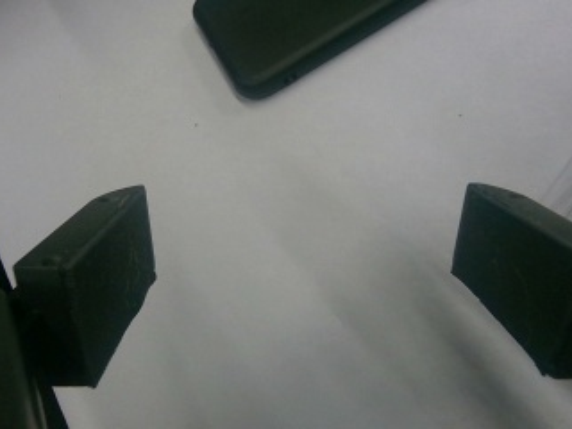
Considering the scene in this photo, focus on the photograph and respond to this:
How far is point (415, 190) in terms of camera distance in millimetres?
140

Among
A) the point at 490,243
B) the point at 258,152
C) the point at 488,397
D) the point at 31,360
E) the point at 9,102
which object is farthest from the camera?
the point at 9,102

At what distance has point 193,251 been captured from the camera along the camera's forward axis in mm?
156

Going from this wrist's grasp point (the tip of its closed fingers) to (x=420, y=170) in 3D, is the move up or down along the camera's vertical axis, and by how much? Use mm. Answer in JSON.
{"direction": "up", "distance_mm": 22}

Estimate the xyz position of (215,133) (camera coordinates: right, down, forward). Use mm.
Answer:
(-32, -37, 175)

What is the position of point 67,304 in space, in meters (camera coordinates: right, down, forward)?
(-0.037, 0.015, 0.065)

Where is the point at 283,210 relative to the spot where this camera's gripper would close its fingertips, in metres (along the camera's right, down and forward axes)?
(-0.007, -0.008, 0.039)

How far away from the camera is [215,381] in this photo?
13.4 centimetres

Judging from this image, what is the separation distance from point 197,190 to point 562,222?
0.424ft

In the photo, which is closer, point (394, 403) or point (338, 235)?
point (394, 403)

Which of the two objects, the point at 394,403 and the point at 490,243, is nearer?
the point at 490,243

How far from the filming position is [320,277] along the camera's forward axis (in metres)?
0.14

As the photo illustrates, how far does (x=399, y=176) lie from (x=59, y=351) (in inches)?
4.64

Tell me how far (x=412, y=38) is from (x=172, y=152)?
11.6cm

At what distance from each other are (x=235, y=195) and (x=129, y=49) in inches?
4.75

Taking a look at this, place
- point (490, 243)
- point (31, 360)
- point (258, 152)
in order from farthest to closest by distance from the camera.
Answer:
point (258, 152)
point (490, 243)
point (31, 360)

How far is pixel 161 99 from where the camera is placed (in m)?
0.19

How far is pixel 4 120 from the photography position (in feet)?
0.73

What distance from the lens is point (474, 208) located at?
0.293 feet

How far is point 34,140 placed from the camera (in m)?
0.21

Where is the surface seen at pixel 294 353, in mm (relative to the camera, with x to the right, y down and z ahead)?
(3, 47, 131)

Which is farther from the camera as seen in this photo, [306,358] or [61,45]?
[61,45]

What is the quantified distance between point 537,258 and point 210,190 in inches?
4.82

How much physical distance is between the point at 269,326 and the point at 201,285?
0.03 metres

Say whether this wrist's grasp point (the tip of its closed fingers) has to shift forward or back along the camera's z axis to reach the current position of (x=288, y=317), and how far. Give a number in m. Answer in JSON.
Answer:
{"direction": "forward", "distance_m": 0.023}

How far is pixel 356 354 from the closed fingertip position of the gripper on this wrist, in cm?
4.4

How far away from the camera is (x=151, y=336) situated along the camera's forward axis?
0.483 feet
